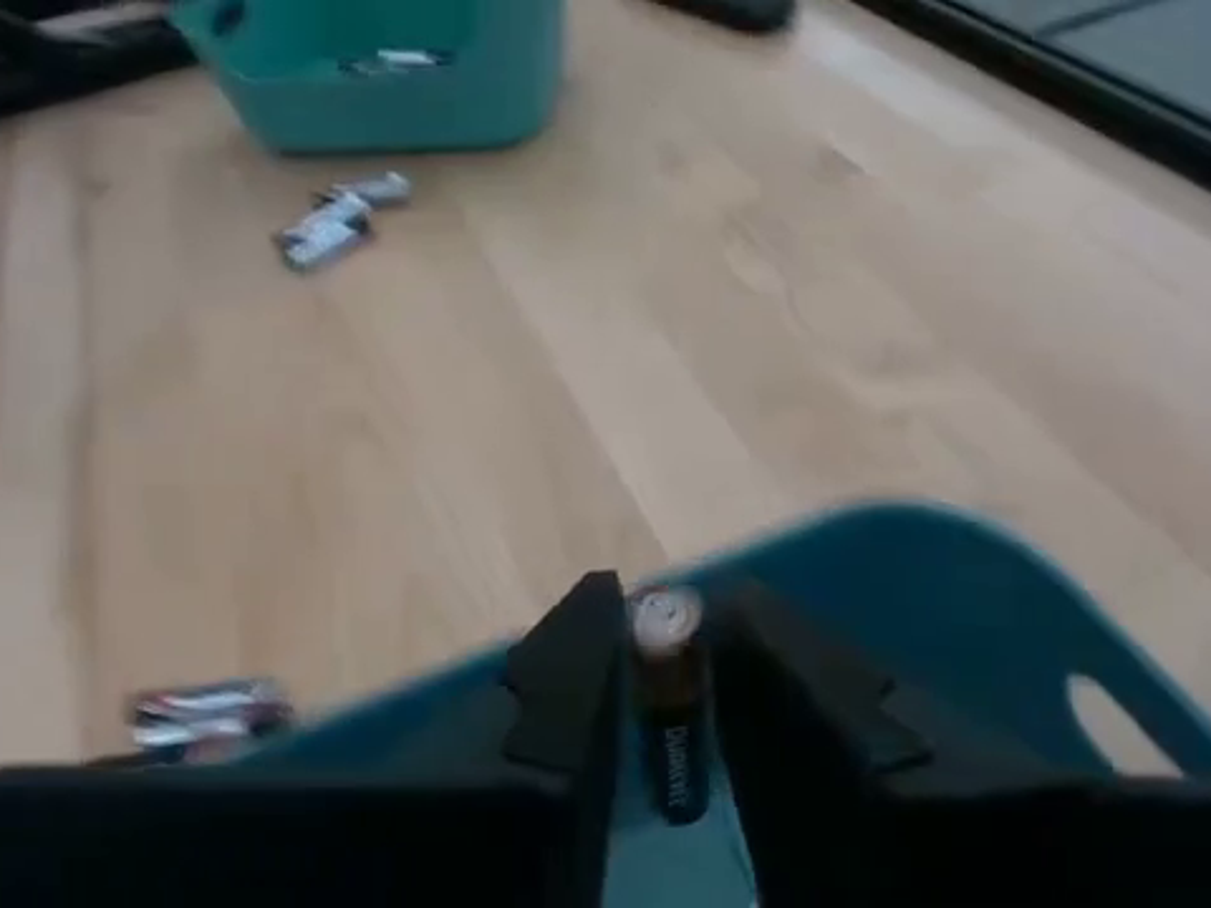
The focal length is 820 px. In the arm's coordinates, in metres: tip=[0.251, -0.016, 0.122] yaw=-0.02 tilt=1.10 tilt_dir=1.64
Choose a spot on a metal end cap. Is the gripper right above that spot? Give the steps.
Metal end cap: pixel (662, 614)
Where the gripper would land: (722, 871)
Error right in the image ≈ -0.001 m
Error up in the image ≈ -0.009 m, ignoring height (the point only appears above the landing spot because of the viewpoint)
Image right, in the arm's axes = (cos(yaw), sin(yaw)) = (cos(-0.02), sin(-0.02)) = (1.000, -0.020)
Image up, in the arm's axes = (-sin(yaw), cos(yaw)) = (0.020, 1.000)
Move = error right * image right + error up * image up = -0.001 * (1.000, -0.020) + (-0.009) * (0.020, 1.000) = (-0.001, -0.009) m
Target = tip + move = (0.251, -0.016) + (-0.001, -0.009) = (0.250, -0.025) m
Length of the move = sqrt((-0.001)^2 + (-0.009)^2) = 0.009 m
Lined up (within 0.02 m)? 0.009 < 0.02, so yes
